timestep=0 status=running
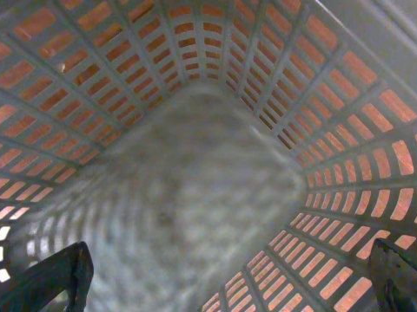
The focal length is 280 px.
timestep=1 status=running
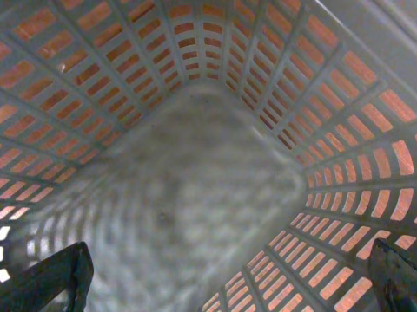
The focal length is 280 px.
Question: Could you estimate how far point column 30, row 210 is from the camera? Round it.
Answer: 37 cm

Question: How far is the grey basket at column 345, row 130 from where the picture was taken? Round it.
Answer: 23 cm

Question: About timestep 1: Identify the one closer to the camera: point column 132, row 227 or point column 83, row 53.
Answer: point column 83, row 53

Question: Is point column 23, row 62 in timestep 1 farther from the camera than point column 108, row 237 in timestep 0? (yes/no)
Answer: no

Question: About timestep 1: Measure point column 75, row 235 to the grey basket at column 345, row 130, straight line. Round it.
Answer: 35 cm

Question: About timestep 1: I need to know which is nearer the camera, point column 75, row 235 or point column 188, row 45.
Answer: point column 188, row 45

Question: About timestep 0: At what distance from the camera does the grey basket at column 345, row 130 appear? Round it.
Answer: 23 cm

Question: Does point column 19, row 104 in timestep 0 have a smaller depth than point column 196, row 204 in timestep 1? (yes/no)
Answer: yes

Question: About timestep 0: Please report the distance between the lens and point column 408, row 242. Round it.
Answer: 16 cm

